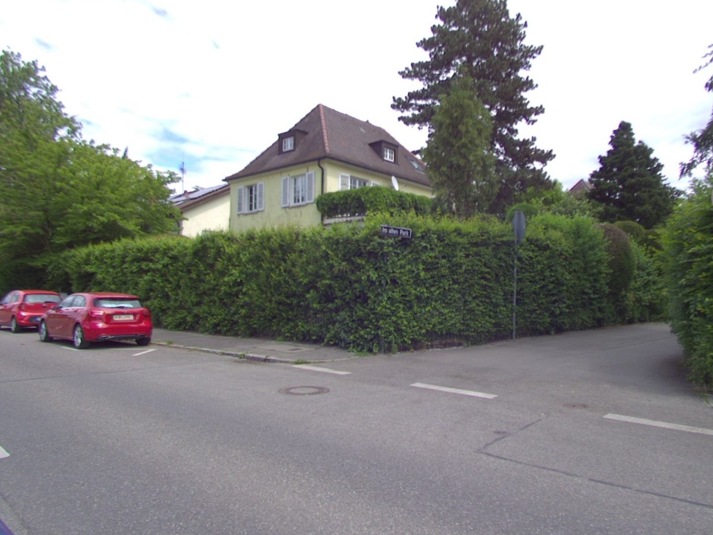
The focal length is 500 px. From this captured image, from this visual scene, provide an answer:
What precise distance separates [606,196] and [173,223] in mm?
32609

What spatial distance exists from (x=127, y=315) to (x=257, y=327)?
3332 millimetres

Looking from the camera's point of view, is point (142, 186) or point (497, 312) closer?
point (497, 312)

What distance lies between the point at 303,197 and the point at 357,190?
2747 mm

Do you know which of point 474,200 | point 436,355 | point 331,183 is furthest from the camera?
point 331,183

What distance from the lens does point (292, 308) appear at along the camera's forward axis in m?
13.4

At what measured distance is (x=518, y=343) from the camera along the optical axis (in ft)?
42.9

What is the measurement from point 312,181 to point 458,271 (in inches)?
528

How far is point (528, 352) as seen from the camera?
1128 cm

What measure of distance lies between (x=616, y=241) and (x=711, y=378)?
1028 centimetres

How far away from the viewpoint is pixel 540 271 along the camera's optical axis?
1426 cm

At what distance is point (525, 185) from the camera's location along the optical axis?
33.6m

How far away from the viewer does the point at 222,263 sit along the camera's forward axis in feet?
50.6

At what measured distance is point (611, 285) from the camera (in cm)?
1644

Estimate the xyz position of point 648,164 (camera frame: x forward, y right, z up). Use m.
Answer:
(38.27, 23.13, 7.96)

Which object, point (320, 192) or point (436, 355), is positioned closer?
point (436, 355)

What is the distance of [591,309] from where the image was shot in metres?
15.9

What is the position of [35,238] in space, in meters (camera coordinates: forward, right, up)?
(28.23, -17.60, 1.57)

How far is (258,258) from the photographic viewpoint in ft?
47.9

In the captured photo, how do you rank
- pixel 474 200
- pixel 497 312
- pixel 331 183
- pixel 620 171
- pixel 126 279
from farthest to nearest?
1. pixel 620 171
2. pixel 331 183
3. pixel 126 279
4. pixel 474 200
5. pixel 497 312

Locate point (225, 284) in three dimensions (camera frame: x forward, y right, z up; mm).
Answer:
(15347, -3986, -521)

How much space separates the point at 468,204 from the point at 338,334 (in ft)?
23.3

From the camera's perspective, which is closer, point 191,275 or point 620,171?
point 191,275
